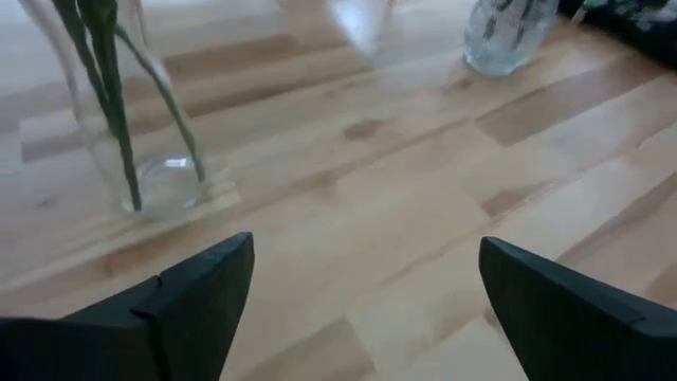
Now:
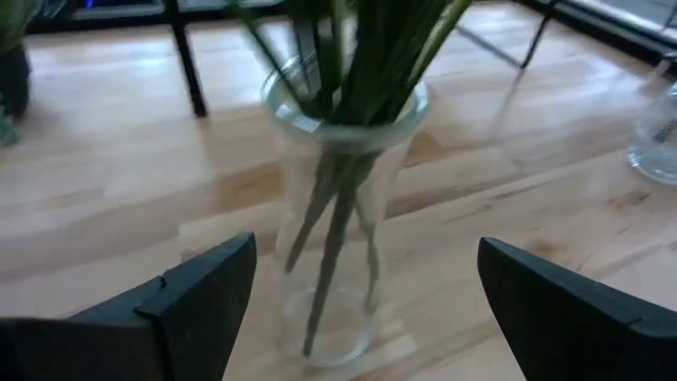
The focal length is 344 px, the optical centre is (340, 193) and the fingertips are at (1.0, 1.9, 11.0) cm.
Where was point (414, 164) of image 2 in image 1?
[269, 61]
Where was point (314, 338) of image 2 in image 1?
[141, 198]
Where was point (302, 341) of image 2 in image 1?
[130, 201]
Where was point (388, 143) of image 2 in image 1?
out of view
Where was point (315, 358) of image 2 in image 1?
[149, 212]
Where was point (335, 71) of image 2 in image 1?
out of view
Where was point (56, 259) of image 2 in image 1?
out of view
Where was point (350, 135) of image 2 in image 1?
out of view
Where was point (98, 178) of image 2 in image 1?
out of view
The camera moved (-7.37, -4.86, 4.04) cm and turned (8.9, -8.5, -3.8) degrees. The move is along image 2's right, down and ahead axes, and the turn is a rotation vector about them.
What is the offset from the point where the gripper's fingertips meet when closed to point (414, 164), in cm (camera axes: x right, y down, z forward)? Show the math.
In image 1: (269, 61)
Lens distortion: small
Corrected for the turn = (269, 61) rotated by (-8.9, 8.5, 3.8) degrees = (330, 119)
Shift in x = 330 − 414 = -84 px
Pixels from centre = 330 − 340 = -10 px
Depth = (focal length × move right − pixels from centre × move ahead) / shift = (344 × (-7.37) − (-10) × 4.04) / (-84) = (-2535.28 − (-40.4)) / (-84) = -2494.88 / (-84) = 29.7 cm
Right of the camera = (x − centre x) × depth / focal length = (414 − 340) × 29.7 / 344 = 6.4 cm
Down from the camera = (y − centre y) × depth / focal length = (164 − 193) × 29.7 / 344 = -2.5 cm
Offset = (right, down, depth) − fingertips = (6.4, -2.5, 29.7) − (1.0, 1.9, 11.0) = (5.4, -4.4, 18.7) cm
If I closed now, would that point be between the fingertips? no
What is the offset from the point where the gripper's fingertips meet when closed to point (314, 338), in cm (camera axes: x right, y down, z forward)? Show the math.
In image 1: (141, 198)
Lens distortion: small
Corrected for the turn = (141, 198) rotated by (-8.9, 8.5, 3.8) degrees = (201, 239)
Shift in x = 201 − 314 = -113 px
Pixels from centre = 201 − 340 = -139 px
Depth = (focal length × move right − pixels from centre × move ahead) / shift = (344 × (-7.37) − (-139) × 4.04) / (-113) = (-2535.28 − (-561.56)) / (-113) = -1973.72 / (-113) = 17.5 cm
Right of the camera = (x − centre x) × depth / focal length = (314 − 340) × 17.5 / 344 = -1.3 cm
Down from the camera = (y − centre y) × depth / focal length = (338 − 193) × 17.5 / 344 = 7.4 cm
Offset = (right, down, depth) − fingertips = (-1.3, 7.4, 17.5) − (1.0, 1.9, 11.0) = (-2.3, 5.5, 6.5) cm
If I closed now, would that point be between the fingertips? no
